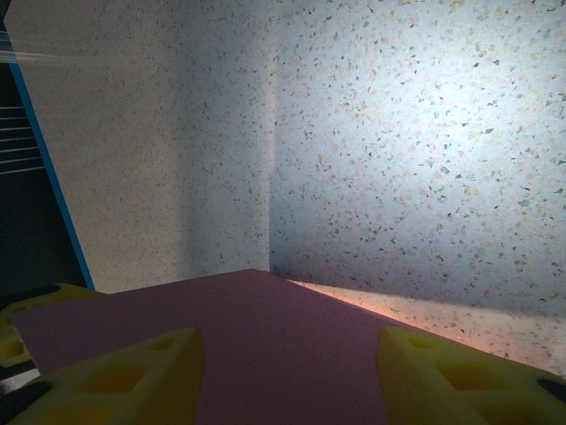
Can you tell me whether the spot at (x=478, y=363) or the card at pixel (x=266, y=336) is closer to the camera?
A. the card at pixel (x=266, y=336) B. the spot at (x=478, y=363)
B. the spot at (x=478, y=363)
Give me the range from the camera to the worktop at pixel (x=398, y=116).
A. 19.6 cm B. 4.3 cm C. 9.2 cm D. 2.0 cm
A. 19.6 cm
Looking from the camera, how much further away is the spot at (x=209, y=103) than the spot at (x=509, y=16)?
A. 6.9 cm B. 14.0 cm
B. 14.0 cm
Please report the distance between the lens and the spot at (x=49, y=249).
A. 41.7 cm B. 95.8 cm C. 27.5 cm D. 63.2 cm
D. 63.2 cm
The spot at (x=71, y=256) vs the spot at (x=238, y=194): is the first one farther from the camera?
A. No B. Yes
B. Yes
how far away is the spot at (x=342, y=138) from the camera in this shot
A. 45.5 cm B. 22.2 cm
B. 22.2 cm
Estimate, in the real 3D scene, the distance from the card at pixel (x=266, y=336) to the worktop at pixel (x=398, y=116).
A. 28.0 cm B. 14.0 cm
B. 14.0 cm
